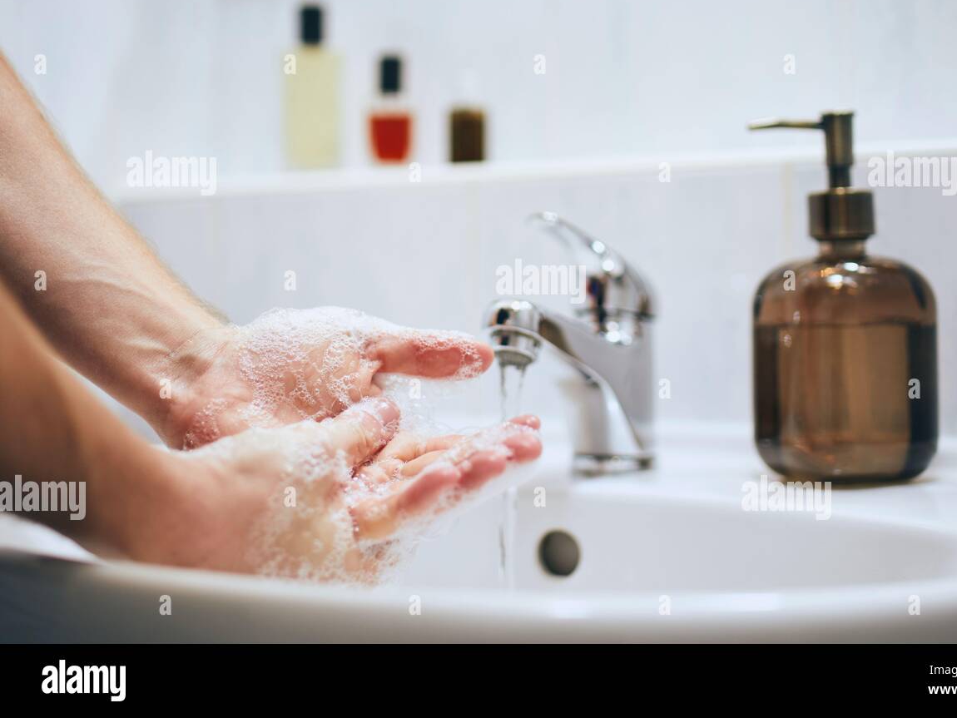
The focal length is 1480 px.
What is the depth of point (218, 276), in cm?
97.7
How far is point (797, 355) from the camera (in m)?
0.729
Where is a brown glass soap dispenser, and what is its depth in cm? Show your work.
Position in the image: (844, 344)
Endpoints: (831, 114), (854, 481)
Size in the image = sqrt((854 - 831)^2 + (481 - 114)^2) = 368 px
Real size ≈ 18.0 cm
Depth = focal length * real size / size in the image = 1480 * 18.0 / 368 = 72.4 cm
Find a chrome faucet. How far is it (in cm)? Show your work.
Position in the image: (592, 354)
Endpoints: (551, 213), (627, 470)
Size in the image = sqrt((627 - 551)^2 + (470 - 213)^2) = 268 px
Real size ≈ 14.4 cm
Depth = focal length * real size / size in the image = 1480 * 14.4 / 268 = 79.5 cm
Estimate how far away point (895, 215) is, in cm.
81.6
